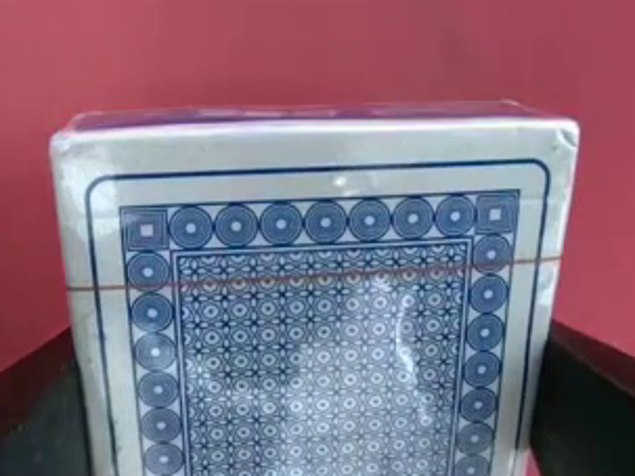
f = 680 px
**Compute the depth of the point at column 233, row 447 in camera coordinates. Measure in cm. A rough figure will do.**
Around 9 cm.

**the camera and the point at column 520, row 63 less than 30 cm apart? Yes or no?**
Yes.

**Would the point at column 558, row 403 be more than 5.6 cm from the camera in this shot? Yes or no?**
Yes.

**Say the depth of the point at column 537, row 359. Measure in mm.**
Around 98 mm.

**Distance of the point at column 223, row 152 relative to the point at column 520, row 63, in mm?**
Around 78 mm.

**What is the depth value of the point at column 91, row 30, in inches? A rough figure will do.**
Around 5 in.

